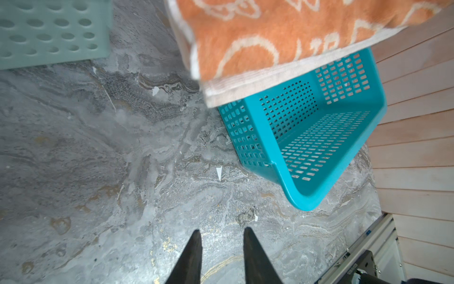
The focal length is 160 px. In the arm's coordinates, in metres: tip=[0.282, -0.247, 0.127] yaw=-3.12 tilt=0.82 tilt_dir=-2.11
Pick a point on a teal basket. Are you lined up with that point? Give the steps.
Teal basket: pixel (307, 196)
Going straight down, the gripper lands at: (174, 209)
Error right in the picture ≈ 0.103 m
Error up in the picture ≈ 0.016 m
Picture right, in the arm's axes = (cos(yaw), sin(yaw)) = (cos(-3.12), sin(-3.12)) = (-1.000, -0.022)
Picture up, in the arm's axes = (-sin(yaw), cos(yaw)) = (0.022, -1.000)
Move = error right × picture right + error up × picture up = 0.103 × (-1.000, -0.022) + 0.016 × (0.022, -1.000) = (-0.103, -0.018) m
Target = tip + move = (0.282, -0.247) + (-0.103, -0.018) = (0.179, -0.265) m
Length of the move = √((-0.103)² + (-0.018)²) = 0.105 m
Lined up (within 0.02 m)? 0.105 ≥ 0.02, so no
